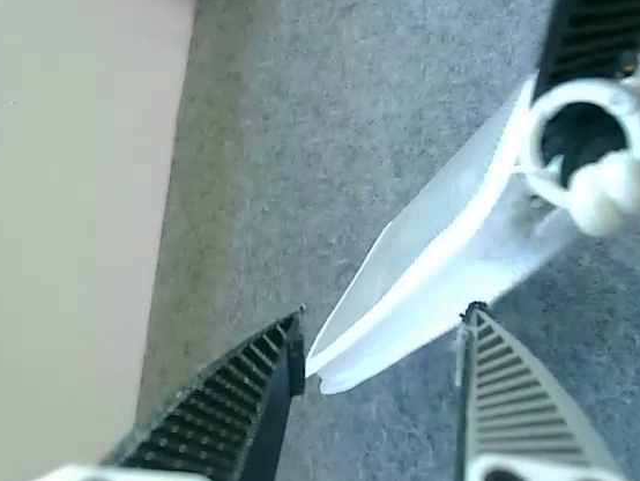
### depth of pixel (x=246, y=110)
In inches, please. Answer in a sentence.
Pixel (x=246, y=110) sits 19.5 in from the camera.

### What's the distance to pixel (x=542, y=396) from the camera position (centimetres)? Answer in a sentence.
The range from the camera to pixel (x=542, y=396) is 9.3 cm.

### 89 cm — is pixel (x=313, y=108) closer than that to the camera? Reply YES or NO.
YES

